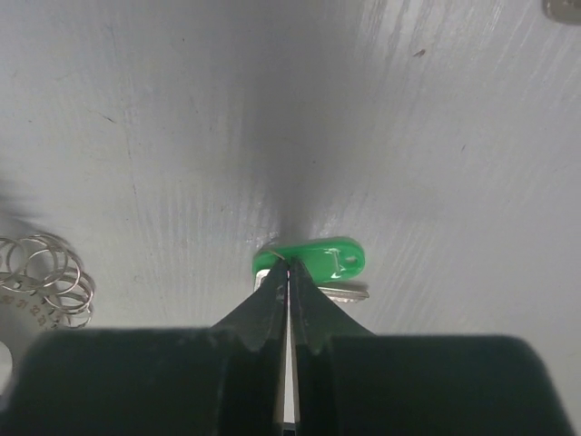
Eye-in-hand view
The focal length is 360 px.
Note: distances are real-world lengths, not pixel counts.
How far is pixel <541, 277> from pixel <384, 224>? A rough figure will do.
around 8 cm

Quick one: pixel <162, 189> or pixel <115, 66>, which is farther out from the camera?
pixel <162, 189>

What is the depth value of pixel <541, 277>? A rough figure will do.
around 16 cm

